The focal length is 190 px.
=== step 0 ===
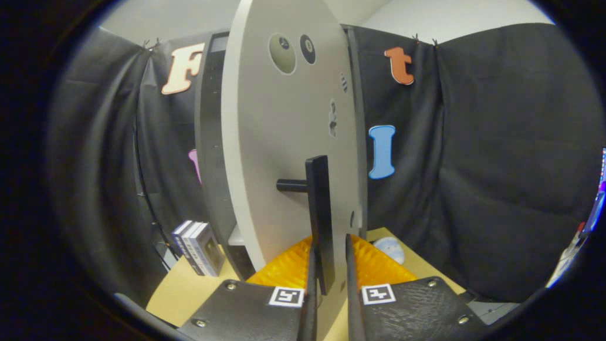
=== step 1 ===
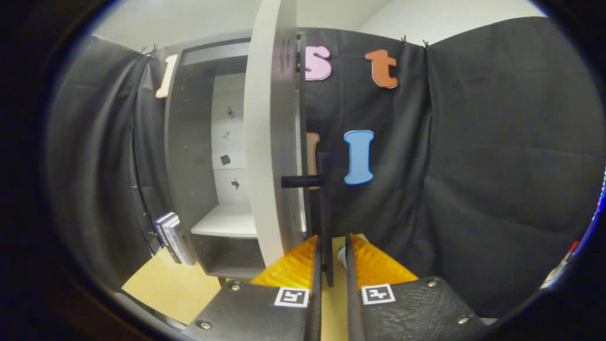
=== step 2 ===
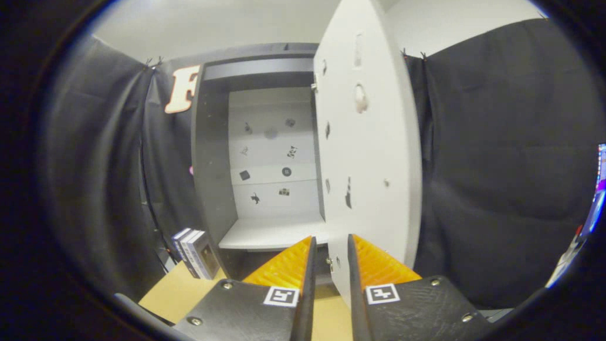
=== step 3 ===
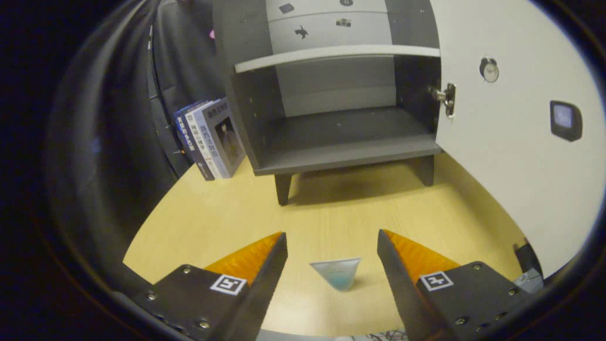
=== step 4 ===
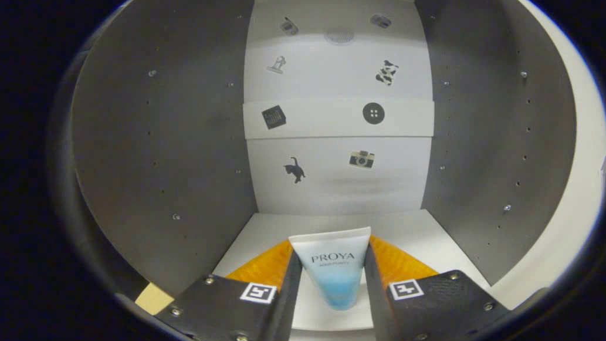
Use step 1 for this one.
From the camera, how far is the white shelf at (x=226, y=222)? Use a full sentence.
Along the camera's viewing axis, the white shelf at (x=226, y=222) is 0.597 metres out.
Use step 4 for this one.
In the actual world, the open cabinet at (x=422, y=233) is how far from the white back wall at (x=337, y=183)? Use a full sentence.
The white back wall at (x=337, y=183) lies at a distance from the open cabinet at (x=422, y=233) of about 0.186 metres.
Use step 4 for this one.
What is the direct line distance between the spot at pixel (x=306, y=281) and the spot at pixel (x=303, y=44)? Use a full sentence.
From the spot at pixel (x=306, y=281) to the spot at pixel (x=303, y=44) it is 0.435 metres.
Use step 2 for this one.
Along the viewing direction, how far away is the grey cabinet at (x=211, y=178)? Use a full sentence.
The z-distance from the camera to the grey cabinet at (x=211, y=178) is 0.589 metres.
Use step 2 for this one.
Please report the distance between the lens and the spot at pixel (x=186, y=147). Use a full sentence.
The camera depth at the spot at pixel (x=186, y=147) is 0.889 metres.
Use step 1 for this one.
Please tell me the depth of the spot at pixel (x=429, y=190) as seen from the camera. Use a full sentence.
From where the picture was taken, the spot at pixel (x=429, y=190) is about 0.969 metres away.
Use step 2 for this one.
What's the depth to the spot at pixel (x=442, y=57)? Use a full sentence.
The spot at pixel (x=442, y=57) appears at a camera distance of 0.746 metres.
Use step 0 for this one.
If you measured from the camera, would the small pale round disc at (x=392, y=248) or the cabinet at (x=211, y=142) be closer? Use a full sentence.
Depth-wise, of the small pale round disc at (x=392, y=248) and the cabinet at (x=211, y=142), the nearer is the cabinet.
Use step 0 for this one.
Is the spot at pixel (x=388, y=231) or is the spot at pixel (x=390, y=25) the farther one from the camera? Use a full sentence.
Between the spot at pixel (x=388, y=231) and the spot at pixel (x=390, y=25), the one lying at greater depth is the spot at pixel (x=390, y=25).
